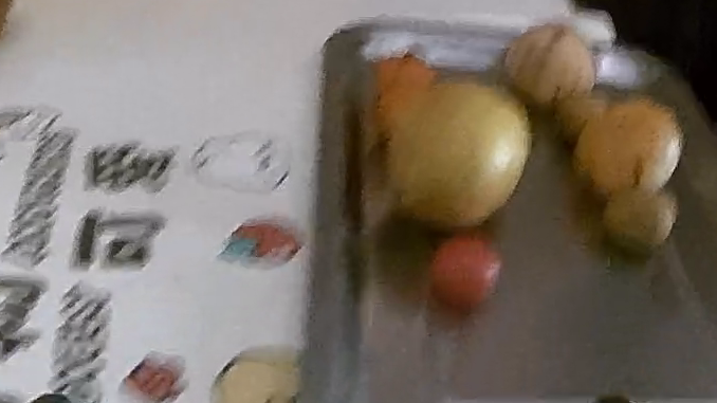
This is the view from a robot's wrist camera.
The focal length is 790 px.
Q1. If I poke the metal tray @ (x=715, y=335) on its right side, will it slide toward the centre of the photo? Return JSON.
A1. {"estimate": "yes"}

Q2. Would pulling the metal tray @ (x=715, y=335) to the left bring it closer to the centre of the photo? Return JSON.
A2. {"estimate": "yes"}

